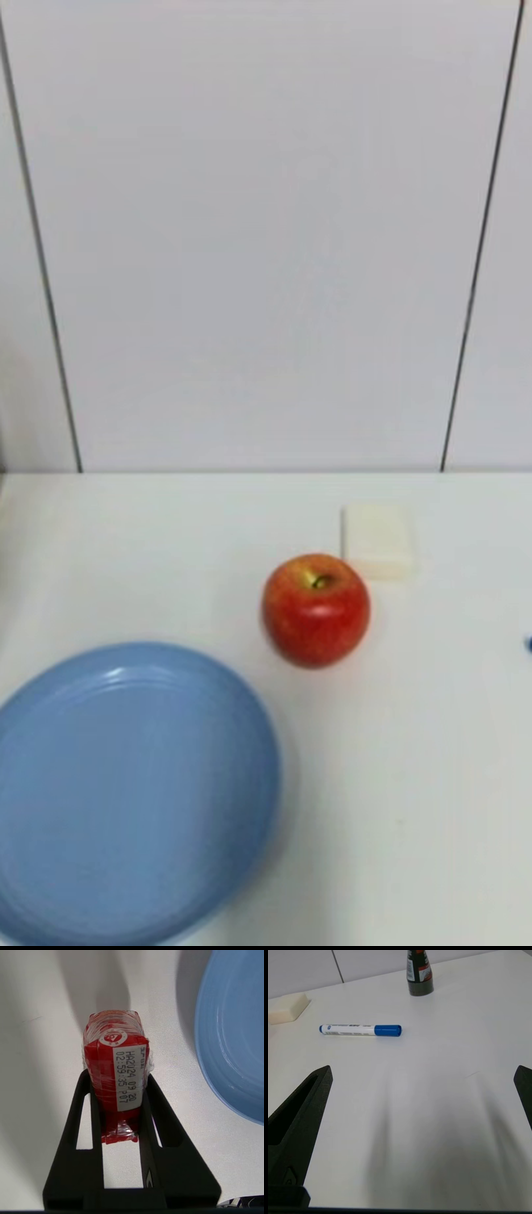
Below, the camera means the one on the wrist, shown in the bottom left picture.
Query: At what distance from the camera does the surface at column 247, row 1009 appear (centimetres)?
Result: It's about 19 cm away.
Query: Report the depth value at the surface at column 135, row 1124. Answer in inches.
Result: Somewhere near 4 in.
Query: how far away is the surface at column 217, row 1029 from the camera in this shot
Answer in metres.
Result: 0.19 m or so.
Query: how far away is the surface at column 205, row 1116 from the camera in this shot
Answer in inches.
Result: About 9 in from the camera.
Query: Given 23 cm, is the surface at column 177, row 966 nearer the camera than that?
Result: yep
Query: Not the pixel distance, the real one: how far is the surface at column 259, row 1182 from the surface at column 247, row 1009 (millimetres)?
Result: Best guess: 189 mm.
